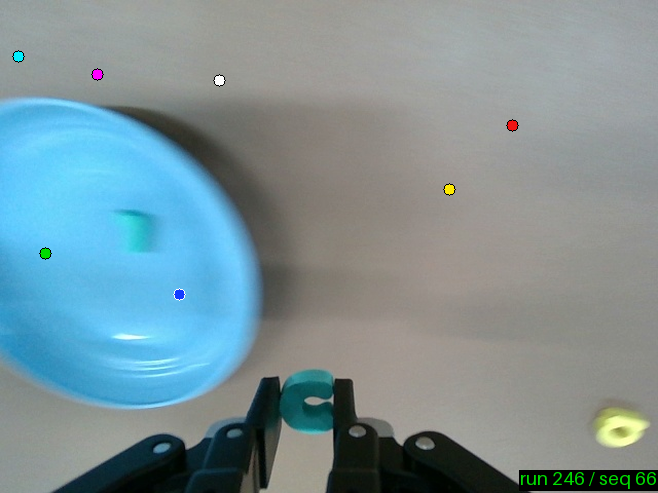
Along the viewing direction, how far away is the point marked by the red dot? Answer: ~203 millimeters
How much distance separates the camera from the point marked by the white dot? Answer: ~207 millimeters
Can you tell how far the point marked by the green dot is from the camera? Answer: ~253 millimeters
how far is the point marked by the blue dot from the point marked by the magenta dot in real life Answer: ~134 millimeters
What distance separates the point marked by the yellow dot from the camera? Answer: ~219 millimeters
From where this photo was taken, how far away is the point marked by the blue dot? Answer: ~256 millimeters
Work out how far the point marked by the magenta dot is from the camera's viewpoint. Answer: ~212 millimeters
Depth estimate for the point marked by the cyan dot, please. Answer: ~212 millimeters
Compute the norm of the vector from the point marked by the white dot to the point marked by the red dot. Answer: ~154 millimeters
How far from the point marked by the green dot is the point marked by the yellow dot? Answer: ~253 millimeters
